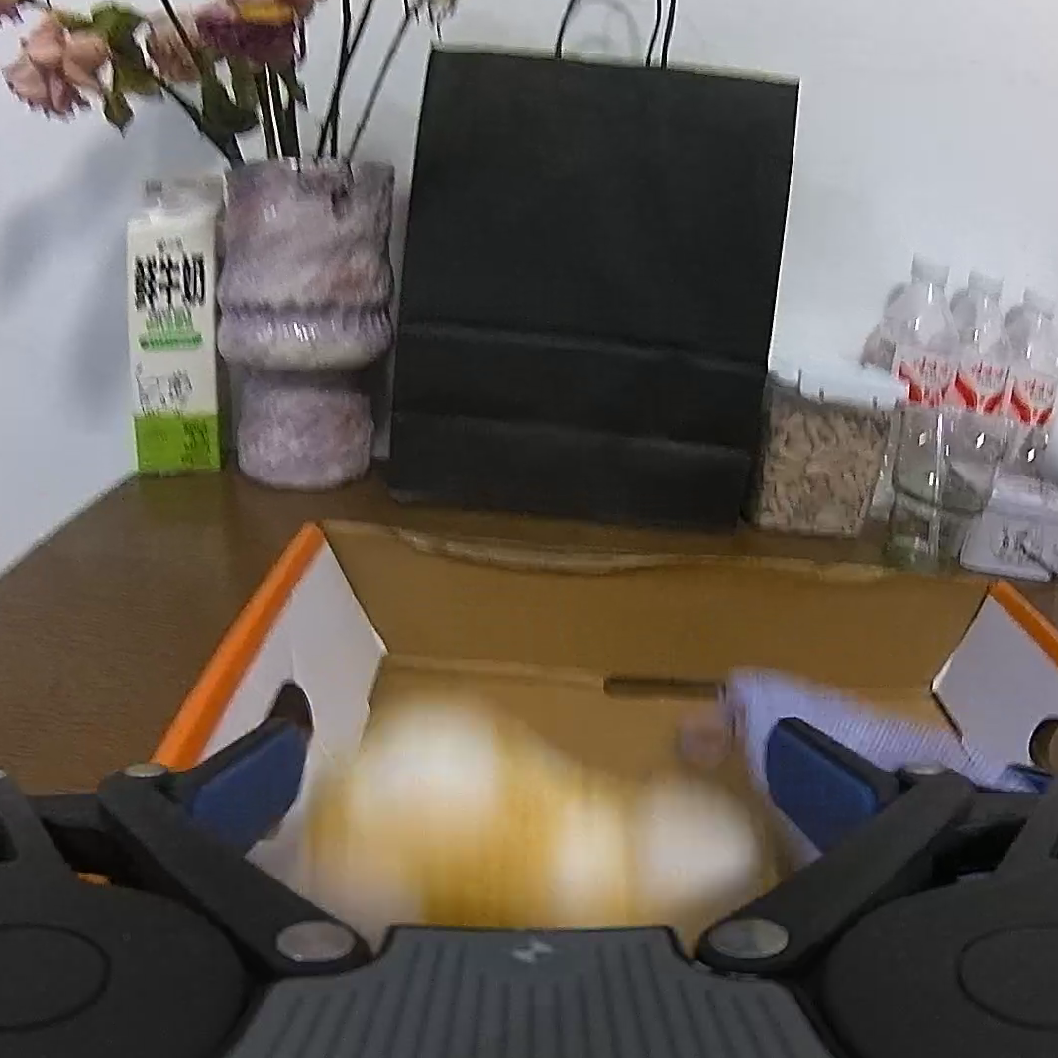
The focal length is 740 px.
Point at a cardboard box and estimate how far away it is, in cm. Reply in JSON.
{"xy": [598, 647], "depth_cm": 34.1}
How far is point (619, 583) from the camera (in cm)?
32.6
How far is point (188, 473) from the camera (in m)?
0.557
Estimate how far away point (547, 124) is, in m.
0.439
